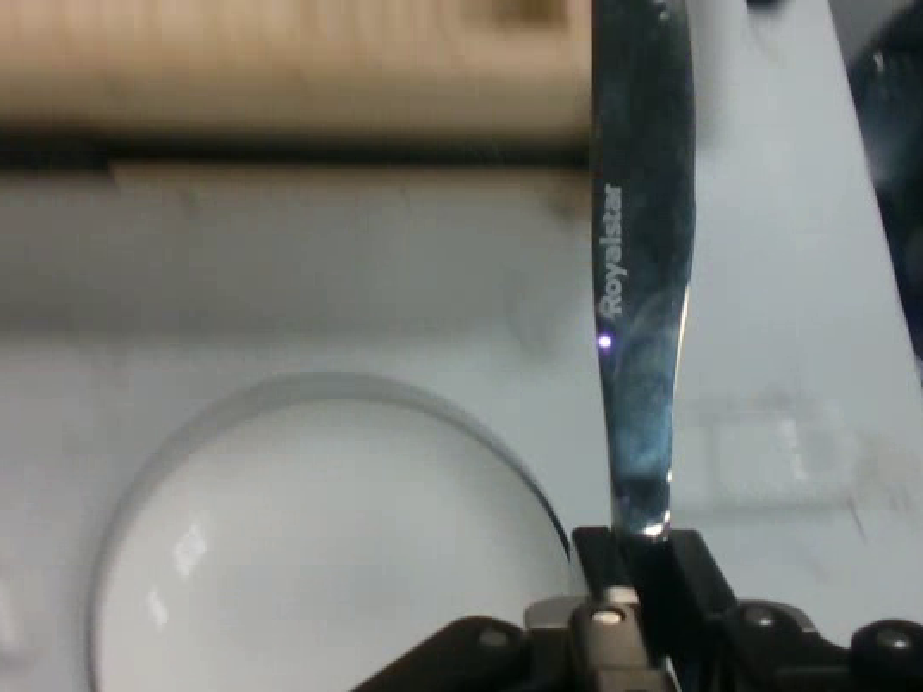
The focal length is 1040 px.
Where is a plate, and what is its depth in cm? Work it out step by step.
Position in the image: (326, 591)
Endpoints: (89, 672), (497, 442)
Apparent span = √((497 − 89)² + (672 − 442)²) = 468 px
Physical span ≈ 17.4 cm
Depth = focal length × physical span / apparent span = 1040 × 17.4 / 468 = 38.7 cm
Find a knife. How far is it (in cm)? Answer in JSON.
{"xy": [638, 314], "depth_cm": 16.5}
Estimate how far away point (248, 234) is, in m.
0.428
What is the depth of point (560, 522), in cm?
39.2
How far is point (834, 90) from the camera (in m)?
0.437
